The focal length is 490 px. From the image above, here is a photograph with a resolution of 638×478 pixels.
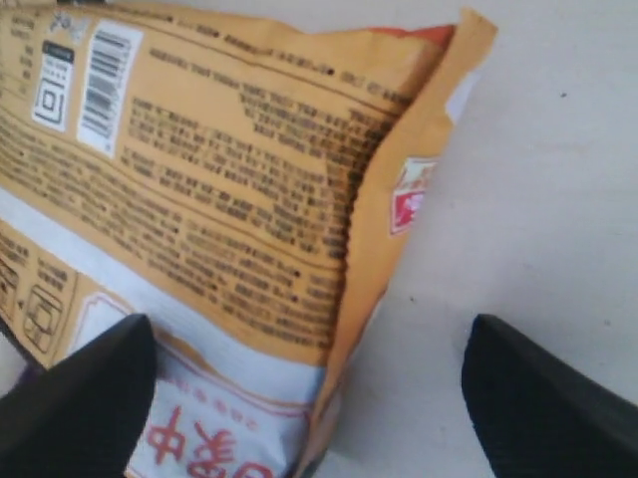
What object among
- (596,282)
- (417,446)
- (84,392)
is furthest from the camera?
(417,446)

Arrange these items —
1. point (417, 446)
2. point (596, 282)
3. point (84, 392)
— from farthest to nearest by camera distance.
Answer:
point (417, 446) → point (596, 282) → point (84, 392)

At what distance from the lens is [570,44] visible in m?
0.11

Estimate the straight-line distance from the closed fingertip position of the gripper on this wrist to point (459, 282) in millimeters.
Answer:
39

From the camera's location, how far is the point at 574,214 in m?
0.11

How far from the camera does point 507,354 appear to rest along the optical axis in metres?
0.10

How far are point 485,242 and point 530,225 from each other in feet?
0.04

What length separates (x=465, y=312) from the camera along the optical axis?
122 mm

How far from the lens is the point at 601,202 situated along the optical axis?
106 mm

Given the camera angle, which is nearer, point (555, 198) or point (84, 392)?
point (84, 392)

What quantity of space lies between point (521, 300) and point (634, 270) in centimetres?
2.3

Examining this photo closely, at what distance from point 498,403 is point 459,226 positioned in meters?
0.04

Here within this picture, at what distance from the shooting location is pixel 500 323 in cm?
11.3

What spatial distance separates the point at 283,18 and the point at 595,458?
0.433 feet

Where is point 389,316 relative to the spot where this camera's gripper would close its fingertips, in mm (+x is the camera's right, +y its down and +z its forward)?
(20, -6, 12)

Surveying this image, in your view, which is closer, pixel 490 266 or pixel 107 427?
pixel 107 427

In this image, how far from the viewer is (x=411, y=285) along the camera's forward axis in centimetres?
12.9

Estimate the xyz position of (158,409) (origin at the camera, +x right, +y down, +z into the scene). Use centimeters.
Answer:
(-4.1, 5.0, 12.8)

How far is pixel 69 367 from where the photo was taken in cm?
8.9

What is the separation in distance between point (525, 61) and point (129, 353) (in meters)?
0.11

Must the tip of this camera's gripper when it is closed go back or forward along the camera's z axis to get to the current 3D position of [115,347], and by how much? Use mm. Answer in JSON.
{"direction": "back", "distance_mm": 23}

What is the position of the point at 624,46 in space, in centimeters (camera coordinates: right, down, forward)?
(6.4, -3.6, 10.4)

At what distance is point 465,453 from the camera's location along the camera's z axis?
0.402 ft

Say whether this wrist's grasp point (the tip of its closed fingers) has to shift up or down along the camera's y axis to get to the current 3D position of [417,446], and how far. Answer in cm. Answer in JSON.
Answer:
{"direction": "down", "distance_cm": 2.7}

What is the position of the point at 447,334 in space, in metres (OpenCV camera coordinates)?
(0.033, 0.029, 0.124)

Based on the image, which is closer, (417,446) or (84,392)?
(84,392)

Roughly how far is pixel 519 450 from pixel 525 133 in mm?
67
